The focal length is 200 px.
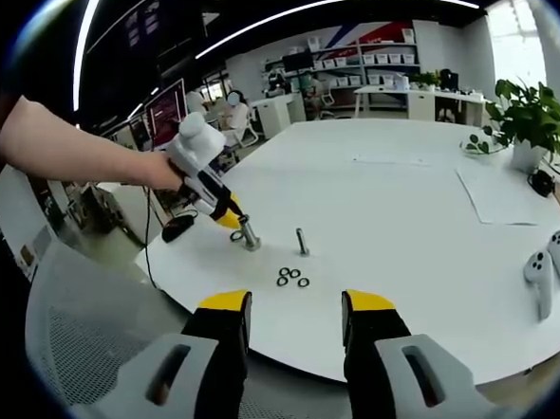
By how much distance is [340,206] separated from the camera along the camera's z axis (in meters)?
0.442

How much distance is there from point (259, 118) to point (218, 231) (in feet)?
12.059

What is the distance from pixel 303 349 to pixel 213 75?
23.772 ft

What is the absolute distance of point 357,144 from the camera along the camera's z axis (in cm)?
71.0

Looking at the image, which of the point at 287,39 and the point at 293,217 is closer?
the point at 293,217

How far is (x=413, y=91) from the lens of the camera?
200.2cm

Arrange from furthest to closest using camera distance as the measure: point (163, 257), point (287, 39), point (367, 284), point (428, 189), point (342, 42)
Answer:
point (287, 39), point (342, 42), point (163, 257), point (428, 189), point (367, 284)

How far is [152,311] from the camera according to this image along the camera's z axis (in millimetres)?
319

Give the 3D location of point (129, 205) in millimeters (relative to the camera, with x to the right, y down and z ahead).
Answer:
(-1553, -33, 1642)

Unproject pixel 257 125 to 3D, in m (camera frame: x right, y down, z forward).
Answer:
(-0.468, -1.712, 3.840)

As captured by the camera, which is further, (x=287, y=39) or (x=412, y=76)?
(x=287, y=39)

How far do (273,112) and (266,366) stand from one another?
374.3 centimetres

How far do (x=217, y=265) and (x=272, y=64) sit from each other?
20.380ft

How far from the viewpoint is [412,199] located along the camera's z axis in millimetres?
388

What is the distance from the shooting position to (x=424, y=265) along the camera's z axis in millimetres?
257

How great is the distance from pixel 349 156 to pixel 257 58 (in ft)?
20.434

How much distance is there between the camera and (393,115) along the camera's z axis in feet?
11.562

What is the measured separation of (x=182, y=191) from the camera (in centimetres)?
28.0

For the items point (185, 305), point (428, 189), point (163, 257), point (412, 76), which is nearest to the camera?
point (185, 305)

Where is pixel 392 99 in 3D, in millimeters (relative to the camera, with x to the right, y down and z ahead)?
(2741, -2722, 3821)

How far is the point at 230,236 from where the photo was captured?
0.455 metres

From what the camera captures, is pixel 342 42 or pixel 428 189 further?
pixel 342 42

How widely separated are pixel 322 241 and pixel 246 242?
151 millimetres
